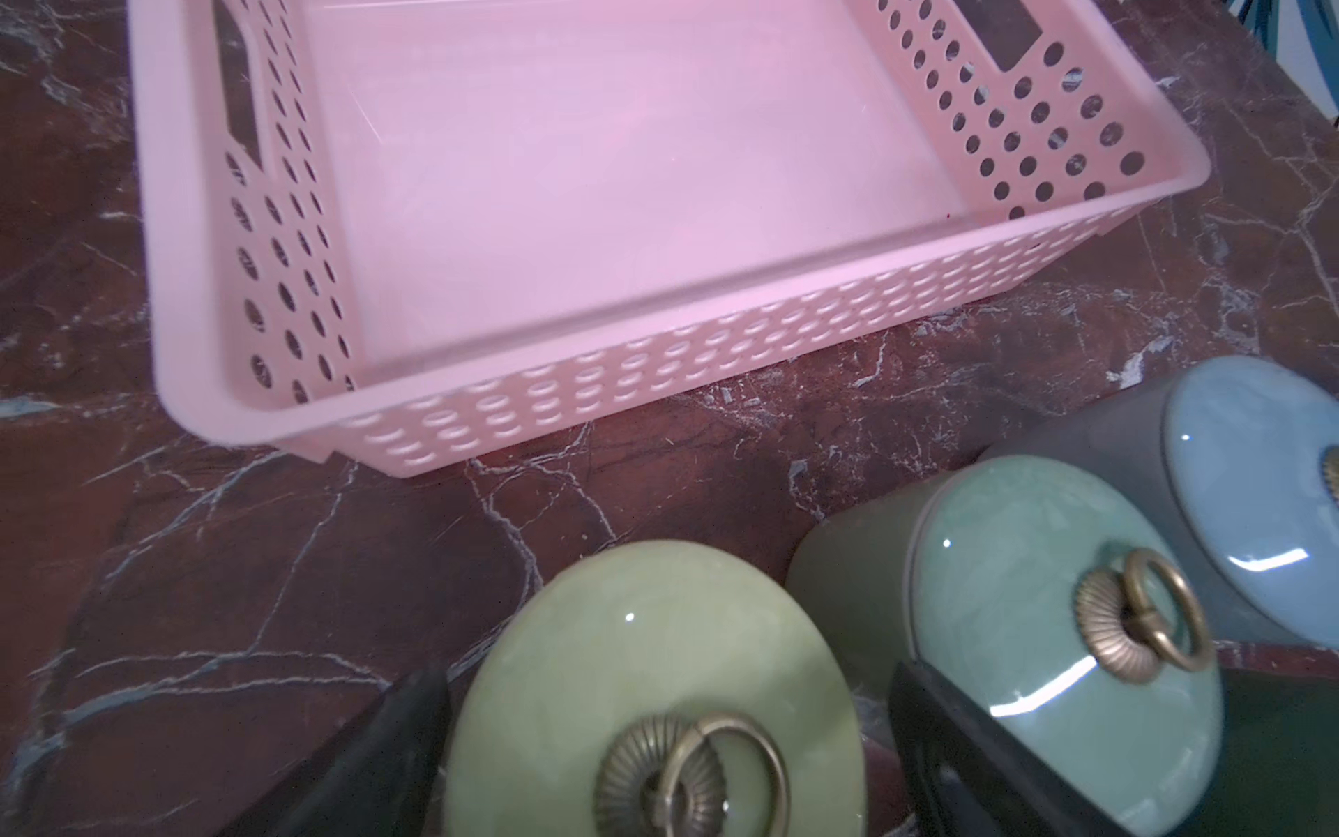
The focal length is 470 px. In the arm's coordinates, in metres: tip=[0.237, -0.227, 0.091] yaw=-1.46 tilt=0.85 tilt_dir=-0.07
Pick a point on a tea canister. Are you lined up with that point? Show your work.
Tea canister: at (637, 638)
Where the gripper would land if lowered straight down: (669, 681)
Error right in the picture ≈ -0.009 m
Error up in the picture ≈ 0.009 m
Picture right, in the arm's axes = (cos(yaw), sin(yaw)) = (cos(-1.46), sin(-1.46)) = (0.111, -0.994)
Picture up, in the arm's axes = (-sin(yaw), cos(yaw)) = (0.994, 0.111)
Move = error right × picture right + error up × picture up = -0.009 × (0.111, -0.994) + 0.009 × (0.994, 0.111) = (0.008, 0.010) m
New position = tip + move = (0.237, -0.227) + (0.008, 0.010) = (0.245, -0.217) m
Distance to move = √(0.008² + 0.010²) = 0.013 m
Lined up (within 0.02 m)? 0.013 < 0.02, so yes
